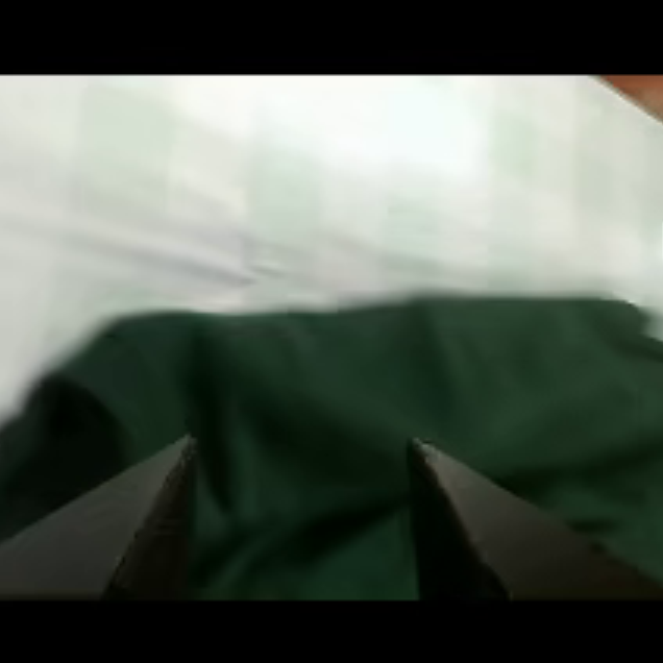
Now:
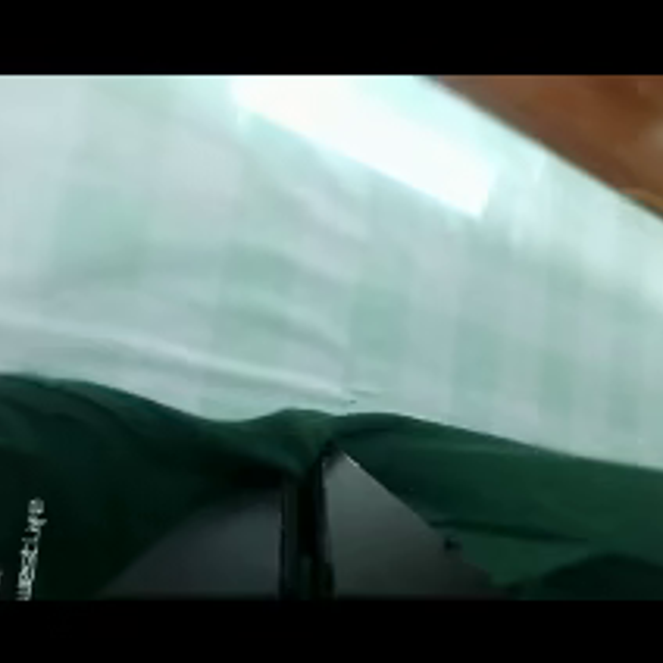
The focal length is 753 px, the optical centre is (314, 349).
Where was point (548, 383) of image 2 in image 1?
[497, 268]
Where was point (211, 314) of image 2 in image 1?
[67, 164]
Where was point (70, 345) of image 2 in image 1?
out of view
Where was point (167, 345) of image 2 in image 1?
[10, 196]
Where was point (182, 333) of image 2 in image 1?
[31, 183]
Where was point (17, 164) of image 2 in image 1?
out of view
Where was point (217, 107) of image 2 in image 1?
out of view
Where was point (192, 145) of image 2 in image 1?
out of view
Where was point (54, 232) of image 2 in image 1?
out of view
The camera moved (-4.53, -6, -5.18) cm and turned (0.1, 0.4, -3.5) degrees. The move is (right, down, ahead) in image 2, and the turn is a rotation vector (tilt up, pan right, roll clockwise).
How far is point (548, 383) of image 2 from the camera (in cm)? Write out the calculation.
In image 1: (497, 268)
Lens distortion: small
Corrected for the turn = (497, 268) rotated by (-0.1, -0.4, 3.5) degrees = (496, 281)
Disparity in y = 281 - 383 = -102 px
Pixels from centre = 281 - 349 = -68 px
Depth = (focal length × move down - pixels from centre × move ahead) / disparity = (753 × (-6) - (-68) × (-5.18)) / (-102) = (-4518 - 352.24) / (-102) = -4870.24 / (-102) = 47.7 cm
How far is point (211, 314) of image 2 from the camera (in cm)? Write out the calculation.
In image 1: (67, 164)
Lens distortion: small
Corrected for the turn = (67, 164) rotated by (-0.1, -0.4, 3.5) degrees = (73, 150)
Disparity in y = 150 - 314 = -164 px
Pixels from centre = 150 - 349 = -199 px
Depth = (focal length × move down - pixels from centre × move ahead) / disparity = (753 × (-6) - (-199) × (-5.18)) / (-164) = (-4518 - 1030.82) / (-164) = -5548.82 / (-164) = 33.8 cm
